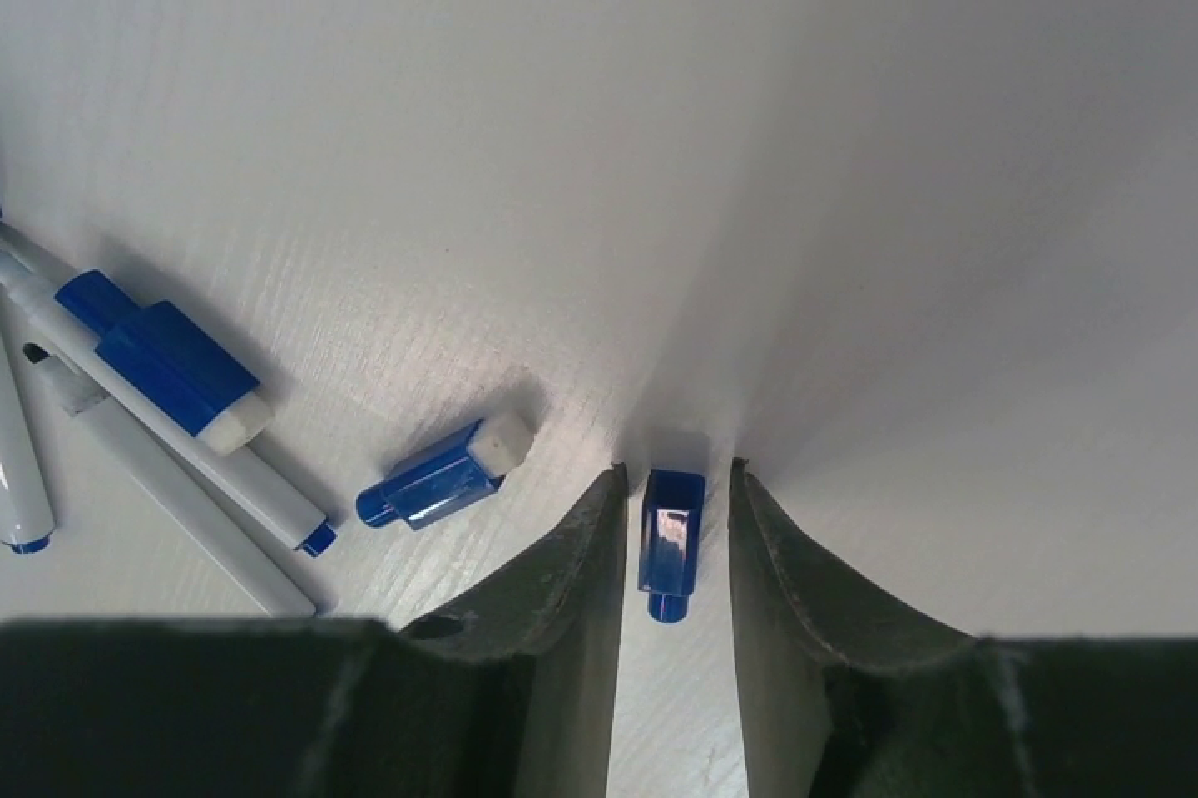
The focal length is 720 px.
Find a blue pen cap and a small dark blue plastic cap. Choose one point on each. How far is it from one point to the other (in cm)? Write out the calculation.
Blue pen cap: at (671, 514), depth ≈ 14.6 cm
Small dark blue plastic cap: at (318, 541), depth ≈ 16.0 cm
Difference in the image plane ≈ 8.0 cm
Depth difference = 16.0 - 14.6 = 1.4 cm
Distance = √(difference in the image plane² + depth difference²) = √(8.0² + 1.4²) = 8.1 cm
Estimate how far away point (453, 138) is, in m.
0.122
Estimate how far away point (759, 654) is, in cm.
9.0
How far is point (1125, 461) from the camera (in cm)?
14.1
